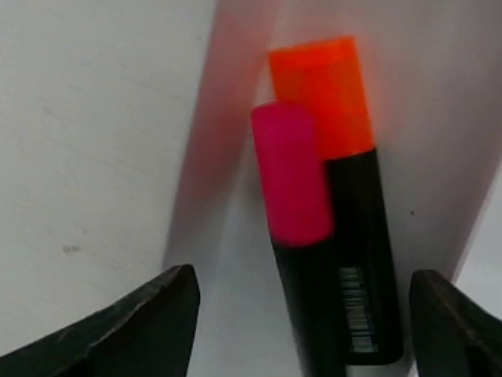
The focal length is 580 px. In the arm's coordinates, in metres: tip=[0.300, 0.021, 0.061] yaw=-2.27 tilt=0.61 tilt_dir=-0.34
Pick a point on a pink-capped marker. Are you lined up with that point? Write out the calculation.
Pink-capped marker: at (290, 162)
Spot straight below the gripper: (319, 256)
Offset right in the picture: about -0.008 m
Offset up in the picture: about 0.027 m
Picture right, in the arm's axes = (cos(yaw), sin(yaw)) = (cos(-2.27), sin(-2.27)) = (-0.644, -0.765)
Picture up, in the arm's axes = (-sin(yaw), cos(yaw)) = (0.765, -0.644)
Move = offset right * picture right + offset up * picture up = -0.008 * (-0.644, -0.765) + 0.027 * (0.765, -0.644) = (0.026, -0.011) m
Target = tip + move = (0.300, 0.021) + (0.026, -0.011) = (0.326, 0.010) m
Length of the move = sqrt(0.026^2 + (-0.011)^2) = 0.028 m
Lined up (within 0.02 m)? 0.028 >= 0.02, so no
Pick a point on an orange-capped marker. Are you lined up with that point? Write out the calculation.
Orange-capped marker: at (315, 74)
Spot straight below the gripper: (319, 256)
Offset right in the picture: about -0.003 m
Offset up in the picture: about 0.050 m
Picture right, in the arm's axes = (cos(yaw), sin(yaw)) = (cos(-2.27), sin(-2.27)) = (-0.644, -0.765)
Picture up, in the arm's axes = (-sin(yaw), cos(yaw)) = (0.765, -0.644)
Move = offset right * picture right + offset up * picture up = -0.003 * (-0.644, -0.765) + 0.050 * (0.765, -0.644) = (0.040, -0.030) m
Target = tip + move = (0.300, 0.021) + (0.040, -0.030) = (0.340, -0.009) m
Length of the move = sqrt(0.040^2 + (-0.030)^2) = 0.050 m
Lined up (within 0.02 m)? 0.050 >= 0.02, so no
